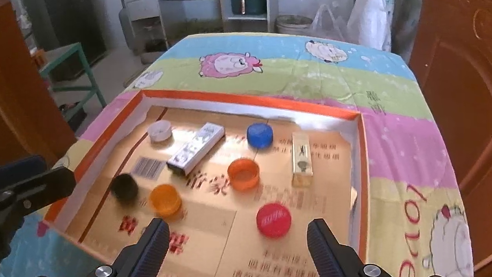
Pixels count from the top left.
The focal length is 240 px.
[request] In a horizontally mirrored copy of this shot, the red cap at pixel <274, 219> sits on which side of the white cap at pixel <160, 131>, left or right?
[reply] left
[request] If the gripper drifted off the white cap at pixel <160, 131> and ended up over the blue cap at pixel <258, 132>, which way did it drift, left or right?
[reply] right
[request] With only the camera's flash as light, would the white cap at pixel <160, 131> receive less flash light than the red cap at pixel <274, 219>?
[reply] yes
